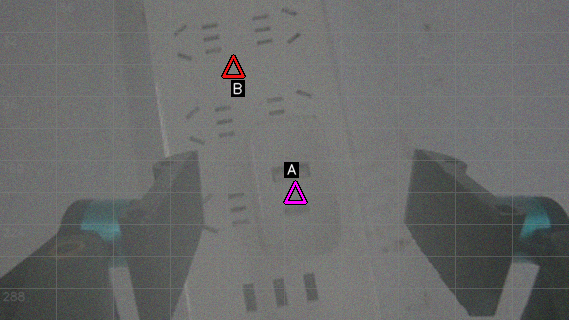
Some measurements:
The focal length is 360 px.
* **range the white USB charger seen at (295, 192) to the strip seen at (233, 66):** 3 inches
